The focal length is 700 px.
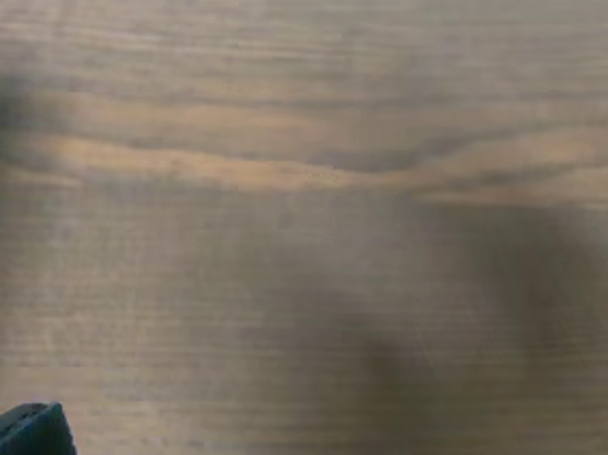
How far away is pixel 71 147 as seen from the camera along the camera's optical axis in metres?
0.31

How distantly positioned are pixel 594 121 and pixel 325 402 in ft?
0.62

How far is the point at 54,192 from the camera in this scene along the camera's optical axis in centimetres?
29.9

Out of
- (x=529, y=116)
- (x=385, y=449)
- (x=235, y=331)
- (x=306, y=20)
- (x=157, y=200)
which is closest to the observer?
(x=385, y=449)

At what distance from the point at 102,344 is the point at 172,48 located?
14.9 centimetres

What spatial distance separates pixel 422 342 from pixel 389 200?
6.5 centimetres

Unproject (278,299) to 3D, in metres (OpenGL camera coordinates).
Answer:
(-0.009, -0.028, -0.275)

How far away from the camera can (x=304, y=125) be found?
0.32 meters

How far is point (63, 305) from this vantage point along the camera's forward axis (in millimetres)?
274

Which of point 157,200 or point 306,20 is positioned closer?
point 157,200

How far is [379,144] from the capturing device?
0.31 m

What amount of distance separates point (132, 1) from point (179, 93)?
66 mm

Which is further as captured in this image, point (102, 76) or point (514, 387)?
point (102, 76)

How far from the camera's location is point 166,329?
0.884 feet

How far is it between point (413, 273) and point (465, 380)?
0.05 meters

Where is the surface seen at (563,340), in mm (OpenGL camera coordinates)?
(103, -45, -266)

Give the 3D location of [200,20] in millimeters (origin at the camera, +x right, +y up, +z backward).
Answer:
(-50, 103, -352)

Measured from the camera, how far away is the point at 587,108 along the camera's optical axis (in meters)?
0.33

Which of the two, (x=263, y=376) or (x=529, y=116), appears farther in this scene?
(x=529, y=116)

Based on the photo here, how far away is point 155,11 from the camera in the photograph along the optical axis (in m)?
0.35

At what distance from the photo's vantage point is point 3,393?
25.7 centimetres

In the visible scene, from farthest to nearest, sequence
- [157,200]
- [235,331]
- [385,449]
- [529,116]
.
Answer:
[529,116]
[157,200]
[235,331]
[385,449]

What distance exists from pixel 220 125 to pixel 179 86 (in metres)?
0.03
